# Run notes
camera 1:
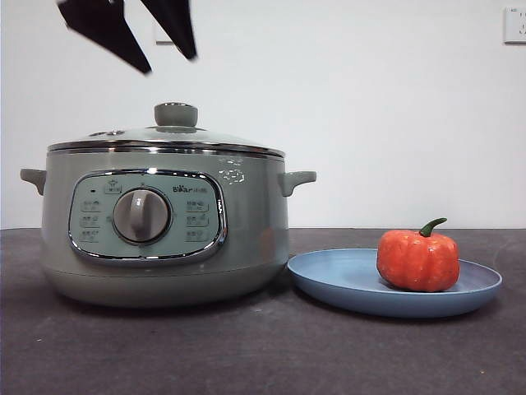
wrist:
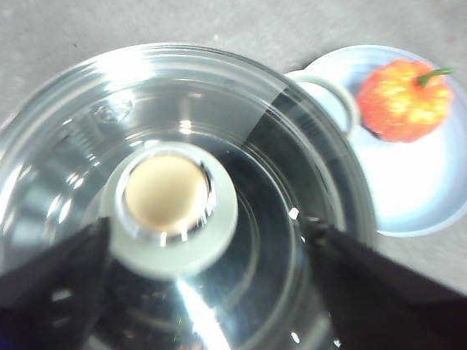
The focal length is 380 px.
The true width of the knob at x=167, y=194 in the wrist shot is 4.0 centimeters.
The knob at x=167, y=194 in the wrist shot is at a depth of 17.8 centimeters.
